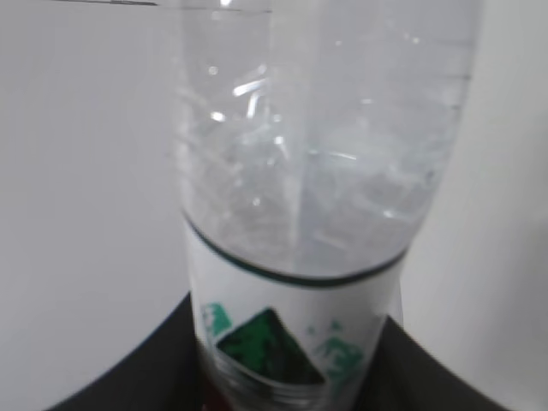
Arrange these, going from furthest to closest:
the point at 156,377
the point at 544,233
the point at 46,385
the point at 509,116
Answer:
the point at 46,385 > the point at 509,116 > the point at 544,233 > the point at 156,377

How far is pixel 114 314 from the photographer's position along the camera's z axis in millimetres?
329

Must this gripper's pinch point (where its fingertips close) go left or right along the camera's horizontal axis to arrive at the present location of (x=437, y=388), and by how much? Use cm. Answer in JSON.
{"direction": "right", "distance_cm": 2.5}

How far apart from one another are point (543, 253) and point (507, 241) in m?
0.03

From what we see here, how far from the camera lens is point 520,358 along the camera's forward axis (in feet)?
0.68

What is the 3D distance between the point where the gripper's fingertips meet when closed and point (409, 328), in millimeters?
246

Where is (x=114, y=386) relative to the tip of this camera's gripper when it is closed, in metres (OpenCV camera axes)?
(-0.029, 0.001, -0.050)

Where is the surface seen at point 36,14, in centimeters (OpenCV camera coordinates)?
(-18.8, -14.0, 33.6)

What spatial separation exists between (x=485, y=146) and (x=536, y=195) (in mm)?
50

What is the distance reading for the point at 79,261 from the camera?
1.095ft

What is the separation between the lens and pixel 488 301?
23.5 cm

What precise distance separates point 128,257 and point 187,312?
10.23 inches

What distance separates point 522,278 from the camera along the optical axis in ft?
0.69

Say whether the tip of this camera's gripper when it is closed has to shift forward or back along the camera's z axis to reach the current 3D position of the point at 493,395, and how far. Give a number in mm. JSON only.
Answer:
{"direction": "forward", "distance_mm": 107}

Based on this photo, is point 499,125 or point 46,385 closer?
point 499,125

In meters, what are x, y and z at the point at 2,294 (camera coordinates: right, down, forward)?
(-0.208, 0.079, 0.326)

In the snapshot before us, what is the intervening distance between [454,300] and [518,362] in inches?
2.47

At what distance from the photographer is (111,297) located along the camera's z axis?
332mm

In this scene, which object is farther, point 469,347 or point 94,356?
point 94,356

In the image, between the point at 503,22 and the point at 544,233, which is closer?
the point at 544,233

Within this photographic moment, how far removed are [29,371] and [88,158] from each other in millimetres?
167

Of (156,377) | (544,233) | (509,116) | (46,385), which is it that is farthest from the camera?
(46,385)

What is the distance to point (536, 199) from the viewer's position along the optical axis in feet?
0.66

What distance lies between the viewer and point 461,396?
0.07 metres

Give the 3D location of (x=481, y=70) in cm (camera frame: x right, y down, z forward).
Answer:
(12.3, -7.2, 25.3)

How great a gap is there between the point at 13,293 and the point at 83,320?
0.06 meters

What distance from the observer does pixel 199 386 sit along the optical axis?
0.09m
